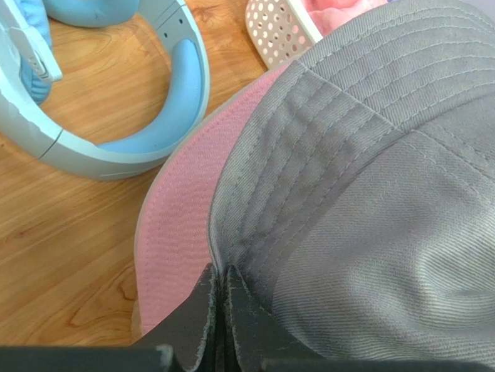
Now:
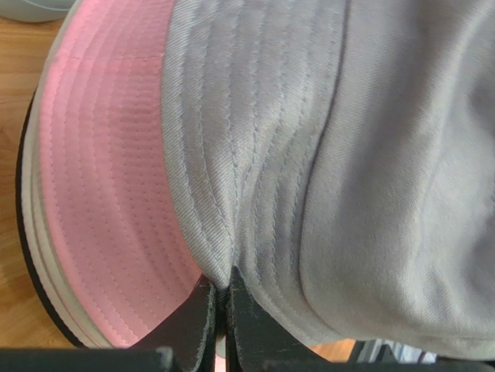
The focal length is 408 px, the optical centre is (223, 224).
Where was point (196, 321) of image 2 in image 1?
on the gripper
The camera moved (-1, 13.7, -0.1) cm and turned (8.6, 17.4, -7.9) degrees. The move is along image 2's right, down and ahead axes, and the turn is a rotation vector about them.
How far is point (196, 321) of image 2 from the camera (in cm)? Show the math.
Same point in image 1: it moves with the camera, so can't triangulate
Depth by eye ≈ 9.5 cm
